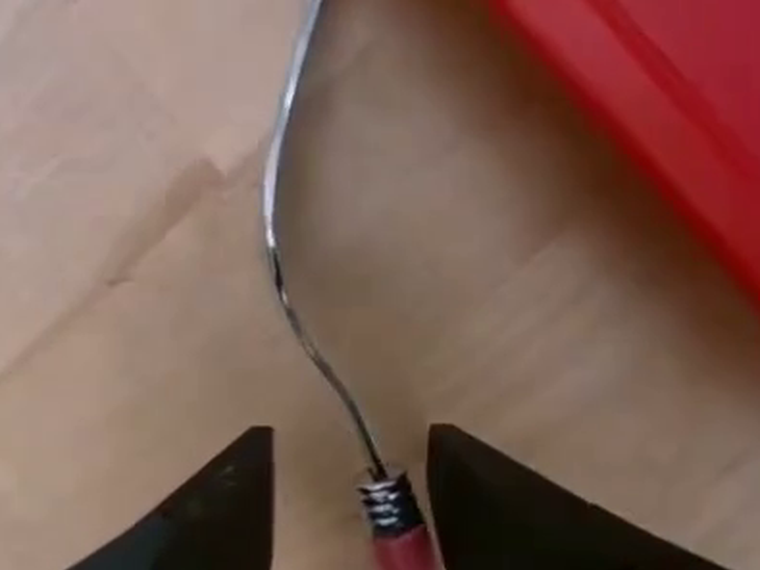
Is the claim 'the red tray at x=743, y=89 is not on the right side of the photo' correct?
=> no
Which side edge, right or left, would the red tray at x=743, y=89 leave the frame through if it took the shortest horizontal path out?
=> right
